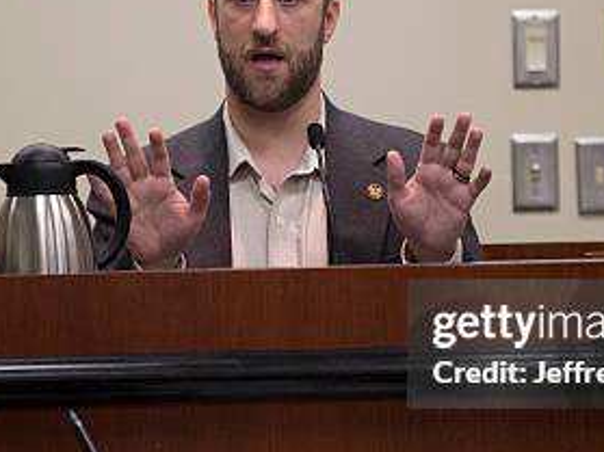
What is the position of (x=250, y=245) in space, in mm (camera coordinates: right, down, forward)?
(-73, 27, 5832)

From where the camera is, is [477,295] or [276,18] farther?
[276,18]

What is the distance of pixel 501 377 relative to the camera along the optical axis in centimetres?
371

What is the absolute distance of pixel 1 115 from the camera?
7.42 m

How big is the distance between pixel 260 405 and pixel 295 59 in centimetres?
219

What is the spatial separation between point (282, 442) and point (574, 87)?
364 centimetres

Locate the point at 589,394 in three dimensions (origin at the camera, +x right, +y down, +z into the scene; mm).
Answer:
(263, 154, 3808)

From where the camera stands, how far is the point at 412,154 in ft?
20.0

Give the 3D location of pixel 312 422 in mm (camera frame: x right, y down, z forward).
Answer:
(10, 181, 3829)

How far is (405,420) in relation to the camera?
151 inches

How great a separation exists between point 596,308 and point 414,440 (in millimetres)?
209

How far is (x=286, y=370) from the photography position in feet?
12.4

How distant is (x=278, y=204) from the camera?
19.3 feet

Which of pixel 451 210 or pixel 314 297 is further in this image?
pixel 451 210

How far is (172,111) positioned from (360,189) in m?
1.76

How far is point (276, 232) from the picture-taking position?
585 centimetres

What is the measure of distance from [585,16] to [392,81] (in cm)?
36

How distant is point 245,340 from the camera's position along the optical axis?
384cm

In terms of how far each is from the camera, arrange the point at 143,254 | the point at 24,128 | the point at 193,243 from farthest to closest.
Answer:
the point at 24,128, the point at 193,243, the point at 143,254

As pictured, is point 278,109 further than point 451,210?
Yes

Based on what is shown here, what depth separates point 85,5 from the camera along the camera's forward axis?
7.45 m

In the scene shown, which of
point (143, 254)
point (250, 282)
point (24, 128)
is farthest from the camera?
point (24, 128)

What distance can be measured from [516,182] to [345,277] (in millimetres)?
3523
